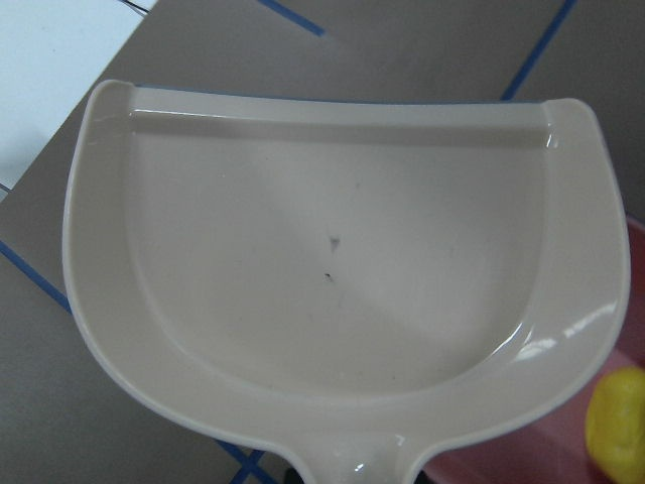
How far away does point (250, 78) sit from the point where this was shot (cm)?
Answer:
50.2 cm
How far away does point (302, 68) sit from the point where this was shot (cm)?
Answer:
49.4 cm
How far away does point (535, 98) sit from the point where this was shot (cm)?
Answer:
45.8 cm
